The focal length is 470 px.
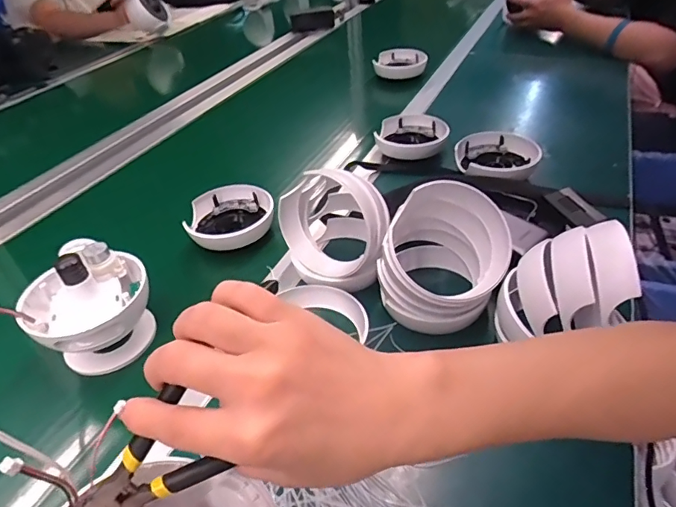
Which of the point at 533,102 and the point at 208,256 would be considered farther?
the point at 533,102

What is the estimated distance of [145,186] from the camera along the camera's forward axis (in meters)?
0.953

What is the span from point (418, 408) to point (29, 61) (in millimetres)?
1467

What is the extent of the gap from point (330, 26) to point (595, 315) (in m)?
1.327

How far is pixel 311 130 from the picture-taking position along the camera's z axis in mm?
1551

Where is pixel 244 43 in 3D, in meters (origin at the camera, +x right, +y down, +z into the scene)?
(-0.382, -0.856, 1.919)

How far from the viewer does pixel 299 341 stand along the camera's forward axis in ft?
0.655

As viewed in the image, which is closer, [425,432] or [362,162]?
[425,432]

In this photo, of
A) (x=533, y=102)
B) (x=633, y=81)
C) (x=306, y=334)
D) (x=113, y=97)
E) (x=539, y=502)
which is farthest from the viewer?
(x=113, y=97)

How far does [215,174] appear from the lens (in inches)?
41.87

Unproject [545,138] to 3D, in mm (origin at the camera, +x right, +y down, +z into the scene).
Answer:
(482, -267, 1091)

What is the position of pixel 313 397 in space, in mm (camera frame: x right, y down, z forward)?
(-10, 58, 189)

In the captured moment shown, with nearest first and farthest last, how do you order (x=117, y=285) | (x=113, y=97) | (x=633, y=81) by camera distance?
(x=117, y=285), (x=633, y=81), (x=113, y=97)

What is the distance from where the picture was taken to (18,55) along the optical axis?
1.234 metres

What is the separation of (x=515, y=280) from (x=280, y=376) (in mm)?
296

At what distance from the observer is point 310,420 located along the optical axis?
0.186 m

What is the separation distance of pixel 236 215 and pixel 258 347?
47.5 centimetres

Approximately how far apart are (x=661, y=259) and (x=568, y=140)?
349 millimetres

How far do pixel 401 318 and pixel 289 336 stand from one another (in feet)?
0.971

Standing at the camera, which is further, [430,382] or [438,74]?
[438,74]

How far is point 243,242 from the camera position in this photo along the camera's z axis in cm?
60.5

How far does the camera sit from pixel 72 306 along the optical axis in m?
0.456

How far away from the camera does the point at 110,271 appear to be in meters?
0.485
